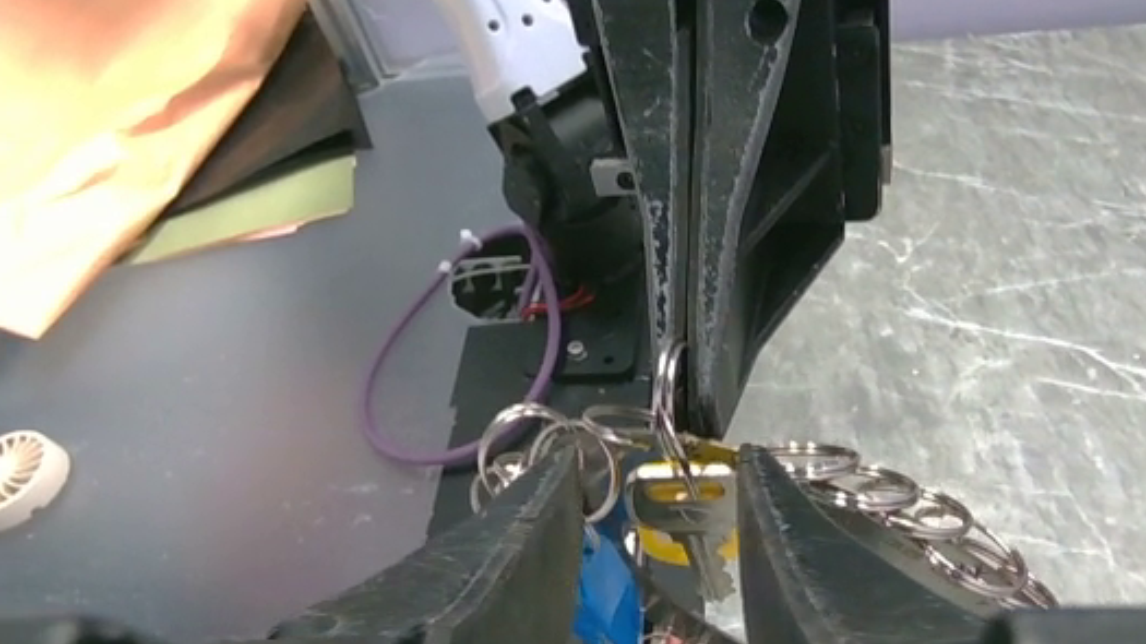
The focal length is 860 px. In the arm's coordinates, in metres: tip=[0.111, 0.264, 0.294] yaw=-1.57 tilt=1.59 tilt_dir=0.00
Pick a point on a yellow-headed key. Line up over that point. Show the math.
Yellow-headed key: pixel (686, 507)
Spot straight below the gripper: (676, 539)
Offset right in the picture ~ 0.003 m
Offset up in the picture ~ 0.005 m
Picture right, in the arm's axes = (cos(yaw), sin(yaw)) = (cos(-1.57), sin(-1.57)) = (0.001, -1.000)
Picture up, in the arm's axes = (-sin(yaw), cos(yaw)) = (1.000, 0.001)
Move = offset right * picture right + offset up * picture up = 0.003 * (0.001, -1.000) + 0.005 * (1.000, 0.001) = (0.005, -0.003) m
Goal = tip + move = (0.111, 0.264) + (0.005, -0.003) = (0.116, 0.261) m
Length of the move = sqrt(0.005**2 + (-0.003)**2) = 0.006 m
Lined up before the move (within 0.02 m)? 0.006 < 0.02, so yes
